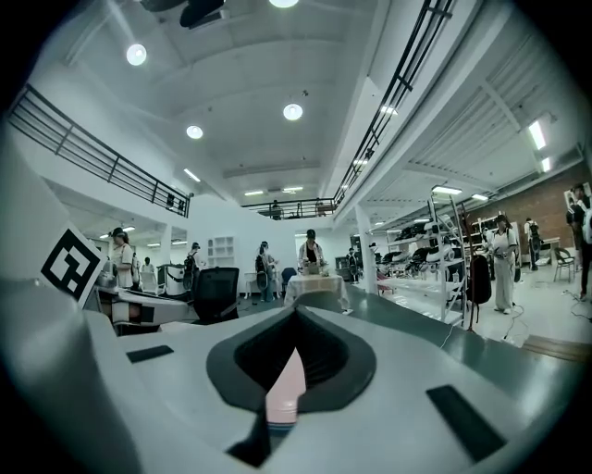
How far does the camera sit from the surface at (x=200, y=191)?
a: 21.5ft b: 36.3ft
a
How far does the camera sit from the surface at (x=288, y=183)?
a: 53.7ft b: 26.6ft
b
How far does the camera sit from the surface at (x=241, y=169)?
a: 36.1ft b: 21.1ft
b
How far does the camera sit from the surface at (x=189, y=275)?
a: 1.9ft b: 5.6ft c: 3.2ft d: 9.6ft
d
